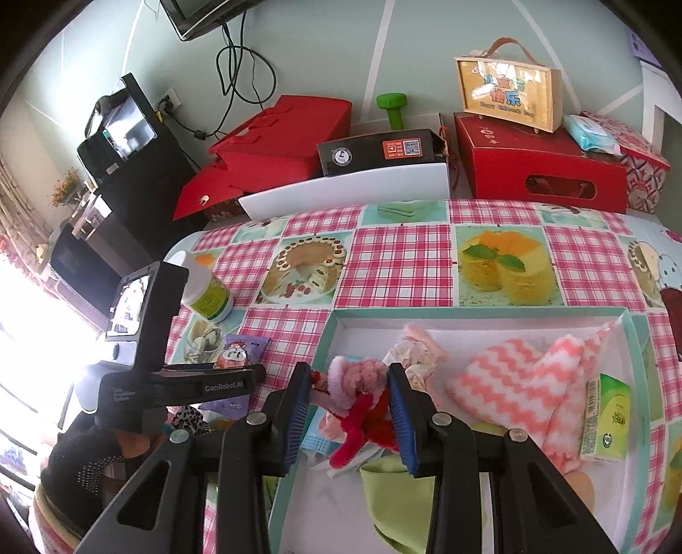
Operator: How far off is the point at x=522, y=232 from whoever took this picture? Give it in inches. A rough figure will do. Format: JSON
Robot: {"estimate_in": 10}
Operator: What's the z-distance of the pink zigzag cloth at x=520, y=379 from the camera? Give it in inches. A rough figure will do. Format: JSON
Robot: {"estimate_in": 6}
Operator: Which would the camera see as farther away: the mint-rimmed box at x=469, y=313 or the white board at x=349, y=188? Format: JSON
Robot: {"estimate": "white board"}
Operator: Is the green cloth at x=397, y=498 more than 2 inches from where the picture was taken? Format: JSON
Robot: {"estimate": true}
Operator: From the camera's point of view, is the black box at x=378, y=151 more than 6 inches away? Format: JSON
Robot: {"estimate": true}
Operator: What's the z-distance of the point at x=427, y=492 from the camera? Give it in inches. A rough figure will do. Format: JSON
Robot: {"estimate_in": 5}
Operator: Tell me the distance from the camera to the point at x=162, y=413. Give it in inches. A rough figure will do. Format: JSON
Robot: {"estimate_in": 5}
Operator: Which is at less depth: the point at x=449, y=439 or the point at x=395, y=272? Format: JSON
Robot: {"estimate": "point at x=449, y=439"}
